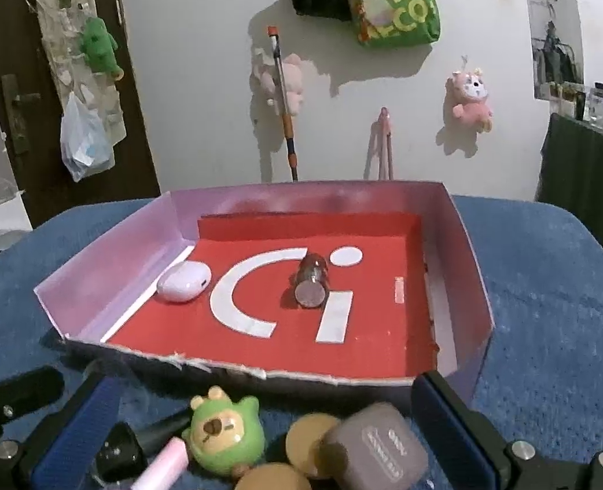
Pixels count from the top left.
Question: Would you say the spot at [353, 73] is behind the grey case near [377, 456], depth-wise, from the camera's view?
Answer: Yes

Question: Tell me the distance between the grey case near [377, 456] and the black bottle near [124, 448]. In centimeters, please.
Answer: 13.8 centimeters

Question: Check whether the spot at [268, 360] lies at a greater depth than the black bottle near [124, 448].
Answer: Yes

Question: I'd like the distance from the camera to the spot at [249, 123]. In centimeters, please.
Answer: 145.4 centimeters

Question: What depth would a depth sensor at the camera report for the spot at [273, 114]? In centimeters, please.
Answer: 142.3 centimeters

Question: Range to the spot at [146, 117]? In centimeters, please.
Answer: 148.6 centimeters

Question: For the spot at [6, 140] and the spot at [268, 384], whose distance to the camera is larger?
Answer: The spot at [6, 140]

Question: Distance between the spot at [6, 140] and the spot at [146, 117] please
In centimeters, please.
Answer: 82.5 centimeters

